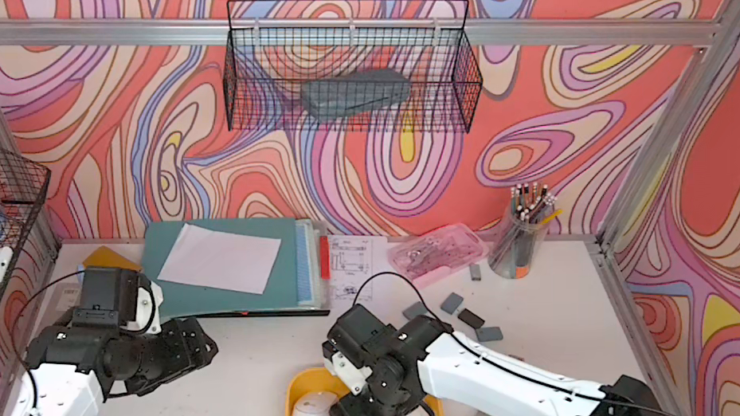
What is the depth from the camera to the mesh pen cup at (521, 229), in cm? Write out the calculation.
Actual span ≈ 19.4 cm
Opposite edges: (506, 277), (536, 181)
Apparent span = √((536 - 506)² + (277 - 181)²) = 101 px
Focal length ≈ 580 px
Depth = focal length × actual span / apparent span = 580 × 19.4 / 101 = 111.4 cm
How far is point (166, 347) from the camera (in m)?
0.72
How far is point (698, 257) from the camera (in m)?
0.99
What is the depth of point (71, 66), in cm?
97.5
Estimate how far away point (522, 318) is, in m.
1.11
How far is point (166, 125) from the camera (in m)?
1.06
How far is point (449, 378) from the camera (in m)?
0.60
